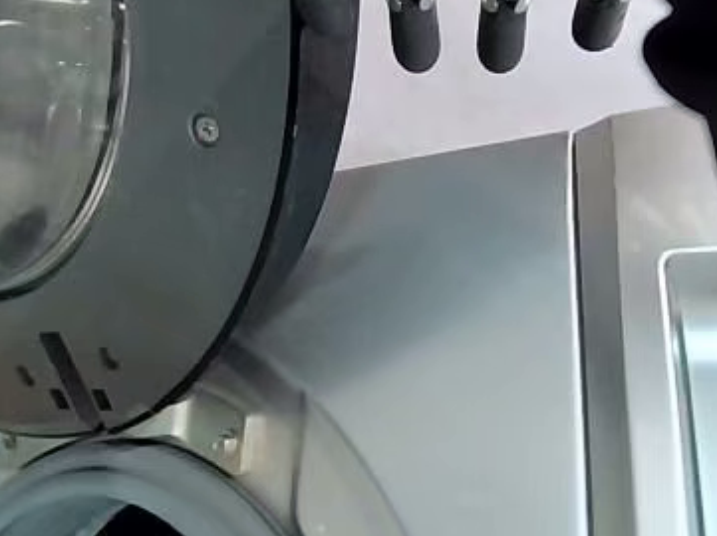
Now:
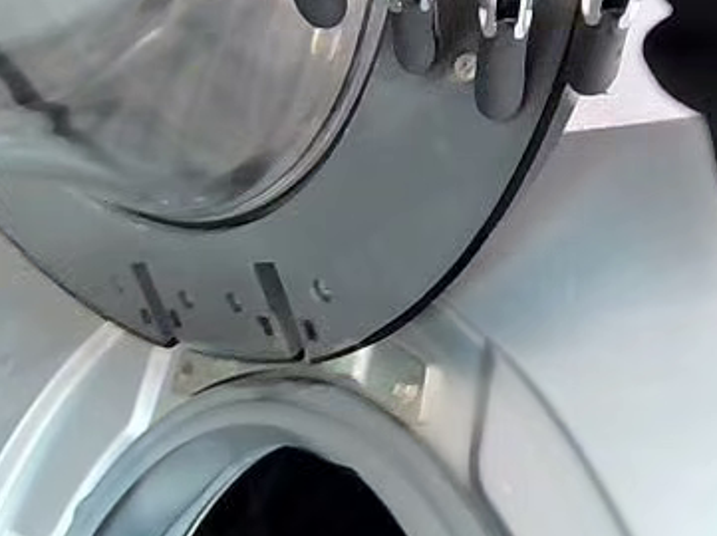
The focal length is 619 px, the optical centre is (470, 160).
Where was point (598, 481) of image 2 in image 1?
[401, 515]
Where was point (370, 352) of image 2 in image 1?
[188, 406]
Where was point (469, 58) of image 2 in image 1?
[207, 121]
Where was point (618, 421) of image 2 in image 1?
[417, 455]
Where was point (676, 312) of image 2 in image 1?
[465, 342]
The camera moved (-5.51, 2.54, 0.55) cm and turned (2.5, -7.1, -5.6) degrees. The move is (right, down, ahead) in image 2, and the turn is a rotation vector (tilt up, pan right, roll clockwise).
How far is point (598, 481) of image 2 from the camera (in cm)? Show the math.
Same point in image 1: (401, 515)
Lens distortion: small
Without the rotation = (401, 515) rotated by (-2.5, 7.1, 5.6) degrees = (441, 543)
Parallax in x = 441 - 598 = -157 px
Pixels from centre = 441 - 470 = -29 px
Depth = (focal length × move right - pixels from centre × move ahead) / parallax = (619 × (-5.51) - (-29) × 0.55) / (-157) = (-3410.69 - (-15.95)) / (-157) = -3394.74 / (-157) = 21.6 cm
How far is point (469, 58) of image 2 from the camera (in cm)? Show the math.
Same point in image 1: (207, 121)
Lens distortion: small
Without the rotation = (207, 121) rotated by (-2.5, 7.1, 5.6) degrees = (297, 128)
Parallax in x = 297 - 469 = -172 px
Pixels from centre = 297 - 470 = -173 px
Depth = (focal length × move right - pixels from centre × move ahead) / parallax = (619 × (-5.51) - (-173) × 0.55) / (-172) = (-3410.69 - (-95.15)) / (-172) = -3315.54 / (-172) = 19.3 cm
